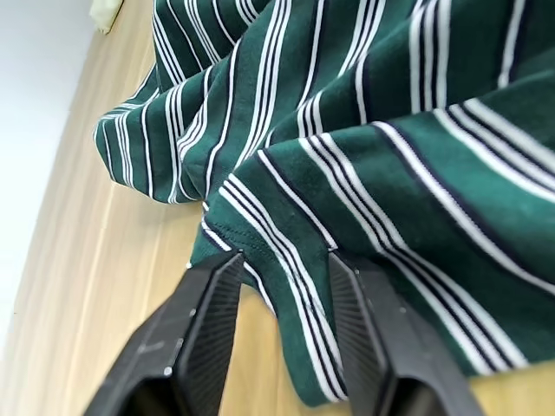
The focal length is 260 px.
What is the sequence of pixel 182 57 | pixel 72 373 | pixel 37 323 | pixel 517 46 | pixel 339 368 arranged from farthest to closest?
pixel 37 323, pixel 72 373, pixel 182 57, pixel 339 368, pixel 517 46

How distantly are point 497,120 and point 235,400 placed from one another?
134 millimetres

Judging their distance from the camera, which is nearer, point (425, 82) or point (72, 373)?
point (425, 82)

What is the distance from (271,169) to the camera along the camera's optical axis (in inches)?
3.98

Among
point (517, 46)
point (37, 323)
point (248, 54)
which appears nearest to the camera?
point (517, 46)

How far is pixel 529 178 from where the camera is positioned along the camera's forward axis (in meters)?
0.063

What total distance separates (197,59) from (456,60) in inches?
6.06

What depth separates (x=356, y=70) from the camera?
8.5cm

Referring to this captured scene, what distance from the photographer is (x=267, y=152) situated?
10.0 cm

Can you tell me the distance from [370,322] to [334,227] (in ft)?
0.136

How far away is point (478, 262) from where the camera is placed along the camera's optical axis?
2.70 inches

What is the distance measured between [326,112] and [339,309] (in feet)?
0.222

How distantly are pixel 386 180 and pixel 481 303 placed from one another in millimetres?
42

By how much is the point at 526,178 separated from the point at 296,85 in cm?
9.0

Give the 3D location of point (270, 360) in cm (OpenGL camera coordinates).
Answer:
(-0.4, -5.5, -10.8)

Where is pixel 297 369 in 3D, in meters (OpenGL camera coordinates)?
(0.006, -0.054, -0.098)

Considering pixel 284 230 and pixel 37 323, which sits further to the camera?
pixel 37 323

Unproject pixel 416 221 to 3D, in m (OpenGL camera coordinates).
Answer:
(0.039, 0.001, -0.075)

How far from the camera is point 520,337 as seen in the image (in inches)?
2.58

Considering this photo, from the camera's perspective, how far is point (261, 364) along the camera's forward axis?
0.110 m

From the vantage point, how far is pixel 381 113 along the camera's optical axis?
0.281 ft

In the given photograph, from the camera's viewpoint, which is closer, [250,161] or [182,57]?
[250,161]

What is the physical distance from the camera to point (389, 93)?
82 mm
